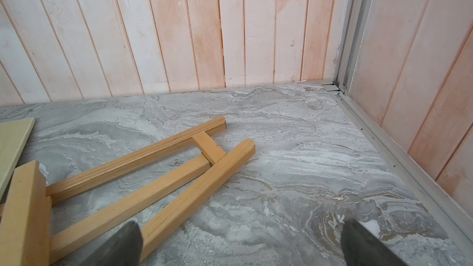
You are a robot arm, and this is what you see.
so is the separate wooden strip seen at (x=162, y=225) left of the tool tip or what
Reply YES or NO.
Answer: YES
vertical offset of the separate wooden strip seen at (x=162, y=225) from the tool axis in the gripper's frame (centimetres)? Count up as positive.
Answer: -8.8
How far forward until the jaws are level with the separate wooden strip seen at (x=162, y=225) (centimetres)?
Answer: 6.9
